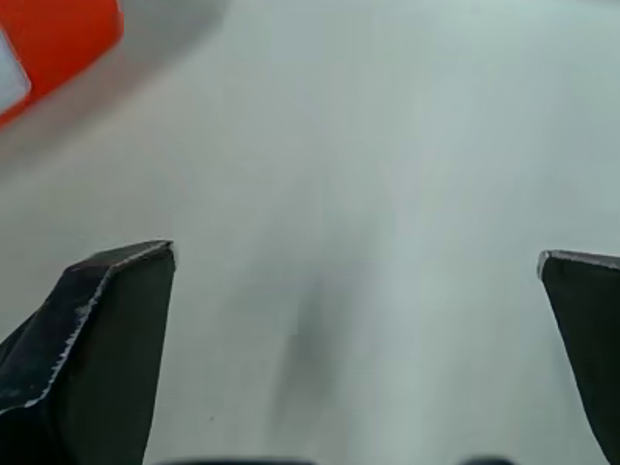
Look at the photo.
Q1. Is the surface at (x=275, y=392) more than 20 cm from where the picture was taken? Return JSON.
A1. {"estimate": false}

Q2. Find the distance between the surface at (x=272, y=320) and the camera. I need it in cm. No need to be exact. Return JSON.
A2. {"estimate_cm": 16}

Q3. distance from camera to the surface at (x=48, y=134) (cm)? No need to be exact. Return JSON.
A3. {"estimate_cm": 20}

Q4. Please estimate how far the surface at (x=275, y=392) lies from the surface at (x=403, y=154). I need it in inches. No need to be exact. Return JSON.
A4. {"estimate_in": 3}

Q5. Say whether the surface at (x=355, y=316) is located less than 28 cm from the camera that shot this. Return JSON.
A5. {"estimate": true}

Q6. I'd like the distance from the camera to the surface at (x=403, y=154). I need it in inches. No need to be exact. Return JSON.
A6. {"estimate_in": 7}

